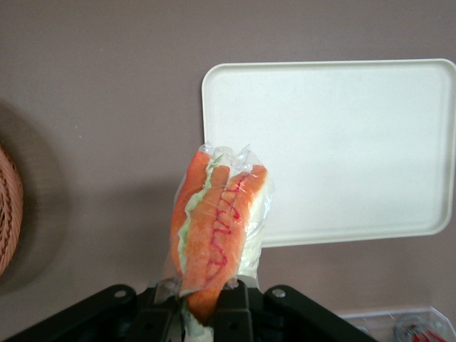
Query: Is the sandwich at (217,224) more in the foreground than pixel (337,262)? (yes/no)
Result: Yes.
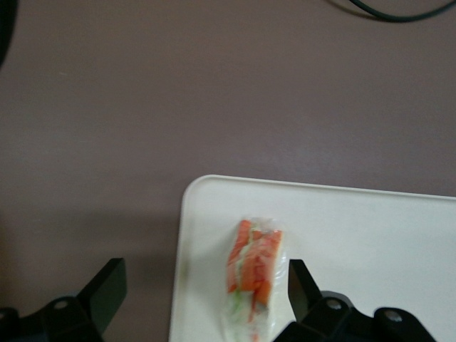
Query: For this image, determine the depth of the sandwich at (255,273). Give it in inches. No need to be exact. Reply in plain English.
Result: The sandwich at (255,273) sits 10 inches from the camera.
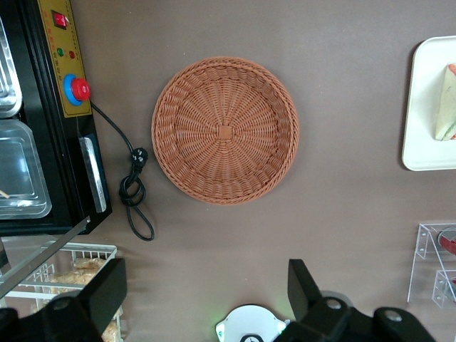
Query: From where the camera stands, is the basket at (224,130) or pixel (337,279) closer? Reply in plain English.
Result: Comparing the basket at (224,130) and pixel (337,279), the smaller distance from the camera belongs to the basket at (224,130).
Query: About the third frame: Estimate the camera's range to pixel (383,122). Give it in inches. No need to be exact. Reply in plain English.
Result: From where the picture was taken, pixel (383,122) is about 23 inches away.
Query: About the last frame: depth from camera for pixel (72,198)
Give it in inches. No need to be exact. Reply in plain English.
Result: The distance between the lens and pixel (72,198) is 21 inches.
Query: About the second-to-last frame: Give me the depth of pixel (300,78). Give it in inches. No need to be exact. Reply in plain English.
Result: The image puts pixel (300,78) at a depth of 14 inches.
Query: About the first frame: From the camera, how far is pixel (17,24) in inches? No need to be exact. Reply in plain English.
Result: Seen from the camera, pixel (17,24) lies at a depth of 14 inches.
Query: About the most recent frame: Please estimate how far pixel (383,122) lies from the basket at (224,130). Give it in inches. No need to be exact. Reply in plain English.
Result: The estimated distance from the basket at (224,130) to pixel (383,122) is 13 inches.
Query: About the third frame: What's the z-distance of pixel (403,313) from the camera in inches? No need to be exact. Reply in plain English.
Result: Seen from the camera, pixel (403,313) lies at a depth of 4 inches.
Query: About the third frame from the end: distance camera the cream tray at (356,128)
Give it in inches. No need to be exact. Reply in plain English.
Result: The distance between the lens and the cream tray at (356,128) is 16 inches.
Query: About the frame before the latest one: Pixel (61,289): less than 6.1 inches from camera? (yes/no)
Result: No.
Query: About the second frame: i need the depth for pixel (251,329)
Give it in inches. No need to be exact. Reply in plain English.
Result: The range from the camera to pixel (251,329) is 11 inches.
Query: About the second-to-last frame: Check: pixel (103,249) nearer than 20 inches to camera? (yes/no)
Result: Yes.
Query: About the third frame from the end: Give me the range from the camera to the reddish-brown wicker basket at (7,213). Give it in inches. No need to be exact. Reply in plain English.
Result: Along the camera's viewing axis, the reddish-brown wicker basket at (7,213) is 13 inches out.
